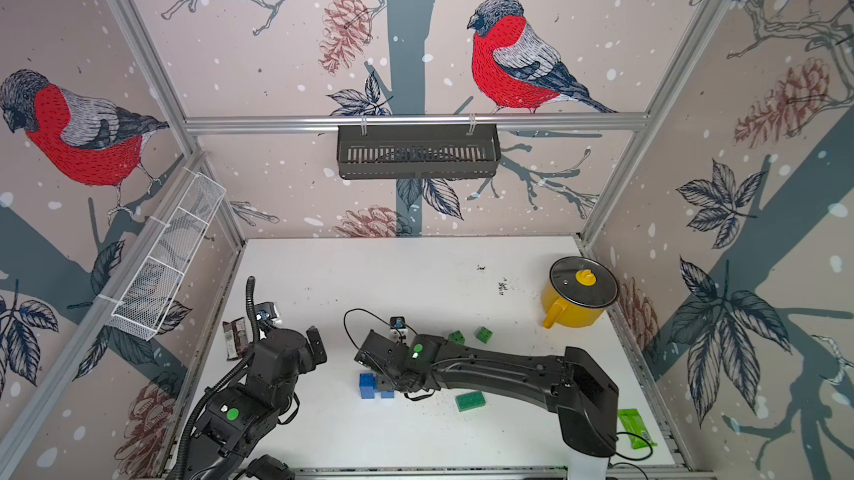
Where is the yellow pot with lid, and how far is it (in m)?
(578, 291), 0.948 m
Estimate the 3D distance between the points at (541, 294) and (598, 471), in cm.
57.6
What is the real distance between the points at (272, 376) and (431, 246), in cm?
84.1
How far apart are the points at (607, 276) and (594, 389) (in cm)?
57.1
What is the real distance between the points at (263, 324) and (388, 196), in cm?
67.7
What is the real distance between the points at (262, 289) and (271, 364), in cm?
64.1
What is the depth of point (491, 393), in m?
0.527
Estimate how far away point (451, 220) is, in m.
1.228
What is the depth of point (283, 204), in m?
1.179
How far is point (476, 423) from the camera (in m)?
0.859
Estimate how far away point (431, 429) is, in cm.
84.8
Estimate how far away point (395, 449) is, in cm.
82.5
